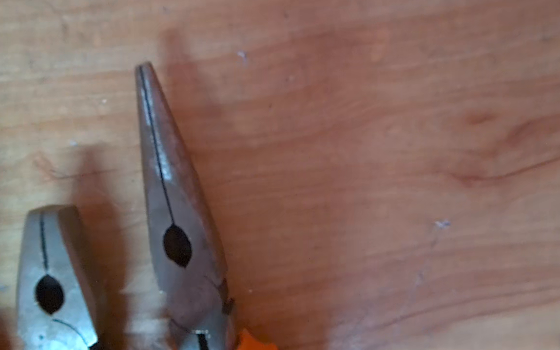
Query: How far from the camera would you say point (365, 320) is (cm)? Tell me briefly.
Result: Close to 10.4 cm.
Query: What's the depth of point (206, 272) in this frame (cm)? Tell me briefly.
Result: Its depth is about 8.1 cm.
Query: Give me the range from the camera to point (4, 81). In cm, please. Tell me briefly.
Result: It's 8.8 cm away.
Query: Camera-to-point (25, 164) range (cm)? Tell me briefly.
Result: Approximately 9.1 cm.
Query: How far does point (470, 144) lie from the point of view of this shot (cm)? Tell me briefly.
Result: Somewhere near 10.1 cm.
